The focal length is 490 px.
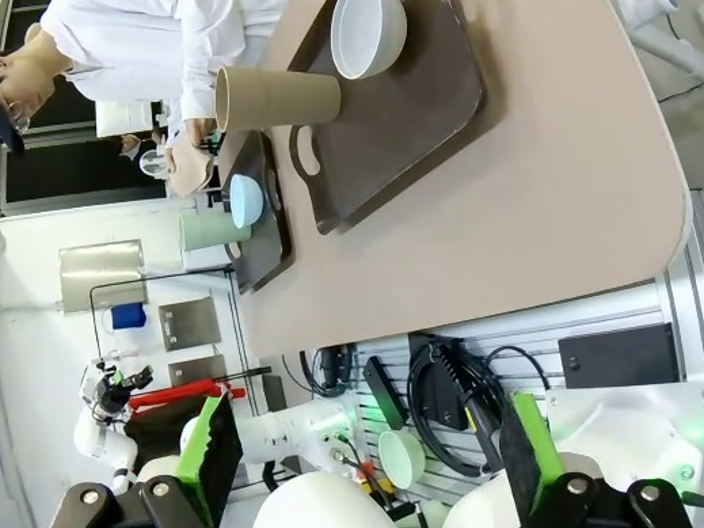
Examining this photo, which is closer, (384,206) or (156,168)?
(384,206)

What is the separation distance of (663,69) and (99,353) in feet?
15.120

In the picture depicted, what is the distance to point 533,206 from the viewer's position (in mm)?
393

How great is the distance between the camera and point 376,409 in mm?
1031

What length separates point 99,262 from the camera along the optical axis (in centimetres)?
424.3

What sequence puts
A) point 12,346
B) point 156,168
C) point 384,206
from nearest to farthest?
point 384,206, point 156,168, point 12,346

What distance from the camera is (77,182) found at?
4.251 meters

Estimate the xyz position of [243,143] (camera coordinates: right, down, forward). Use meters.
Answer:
(-0.232, -0.258, 1.018)

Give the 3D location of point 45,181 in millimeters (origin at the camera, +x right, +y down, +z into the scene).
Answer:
(-2976, -803, 4107)

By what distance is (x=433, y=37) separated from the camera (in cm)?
46.3

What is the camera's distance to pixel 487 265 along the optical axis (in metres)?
0.456

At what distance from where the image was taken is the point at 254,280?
1150 mm

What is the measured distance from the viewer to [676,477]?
372 millimetres

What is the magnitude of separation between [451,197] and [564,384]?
0.916 ft

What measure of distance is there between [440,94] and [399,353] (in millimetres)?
565

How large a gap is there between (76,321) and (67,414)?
88.2 cm

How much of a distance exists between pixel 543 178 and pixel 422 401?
0.543 metres

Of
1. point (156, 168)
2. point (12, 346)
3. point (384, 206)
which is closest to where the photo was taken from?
point (384, 206)

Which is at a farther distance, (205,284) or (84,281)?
(205,284)

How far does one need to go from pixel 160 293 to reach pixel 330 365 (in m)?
3.790

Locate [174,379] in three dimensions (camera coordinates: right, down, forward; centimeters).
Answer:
(-168.3, 109.0, 438.5)

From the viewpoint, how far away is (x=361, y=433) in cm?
108.6

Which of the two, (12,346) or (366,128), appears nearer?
(366,128)
